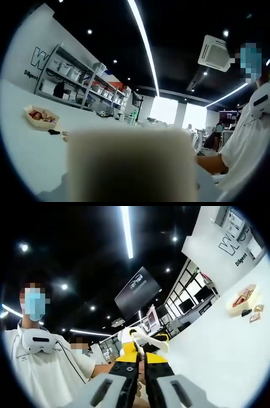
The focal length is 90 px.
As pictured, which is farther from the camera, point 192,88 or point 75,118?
point 192,88

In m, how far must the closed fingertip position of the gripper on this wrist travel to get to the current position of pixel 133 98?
2.064

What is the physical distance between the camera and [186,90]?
436.7 centimetres

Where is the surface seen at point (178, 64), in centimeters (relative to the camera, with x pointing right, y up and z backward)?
(145.8, 128.1, -271.5)

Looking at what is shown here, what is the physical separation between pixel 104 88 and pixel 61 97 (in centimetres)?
219.6

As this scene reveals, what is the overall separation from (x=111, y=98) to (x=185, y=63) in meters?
3.126

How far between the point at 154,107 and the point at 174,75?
279.3cm

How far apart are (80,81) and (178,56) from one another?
3.301 meters

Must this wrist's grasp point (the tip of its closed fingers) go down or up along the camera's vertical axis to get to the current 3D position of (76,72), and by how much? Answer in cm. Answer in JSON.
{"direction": "up", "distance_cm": 76.9}

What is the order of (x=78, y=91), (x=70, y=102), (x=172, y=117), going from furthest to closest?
(x=172, y=117) → (x=78, y=91) → (x=70, y=102)

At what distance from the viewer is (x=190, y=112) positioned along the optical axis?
5049mm

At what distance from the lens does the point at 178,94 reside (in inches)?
197.74

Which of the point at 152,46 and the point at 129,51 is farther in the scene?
the point at 129,51

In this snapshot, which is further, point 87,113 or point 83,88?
point 83,88

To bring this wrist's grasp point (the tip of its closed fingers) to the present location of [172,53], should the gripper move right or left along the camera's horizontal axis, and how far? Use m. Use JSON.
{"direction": "right", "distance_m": 1.096}

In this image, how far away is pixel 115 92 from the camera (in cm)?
367.0

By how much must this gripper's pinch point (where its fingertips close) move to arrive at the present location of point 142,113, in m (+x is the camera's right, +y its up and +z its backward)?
(0.390, -0.730, -5.733)

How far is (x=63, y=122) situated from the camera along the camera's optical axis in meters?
0.346

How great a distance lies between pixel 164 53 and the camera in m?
2.433

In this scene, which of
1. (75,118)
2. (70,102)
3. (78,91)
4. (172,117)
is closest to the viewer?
(75,118)

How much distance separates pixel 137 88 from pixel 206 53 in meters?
4.901

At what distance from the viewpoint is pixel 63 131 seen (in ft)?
0.850

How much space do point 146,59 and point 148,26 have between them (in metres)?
1.367

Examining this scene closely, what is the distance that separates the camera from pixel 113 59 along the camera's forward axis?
3.268 metres

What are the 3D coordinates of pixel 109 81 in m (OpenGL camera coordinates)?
(-1.365, 0.972, -4.136)

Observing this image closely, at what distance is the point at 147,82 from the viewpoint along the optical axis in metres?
4.778

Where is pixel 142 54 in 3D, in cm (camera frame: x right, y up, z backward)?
(19.3, 155.4, -263.2)
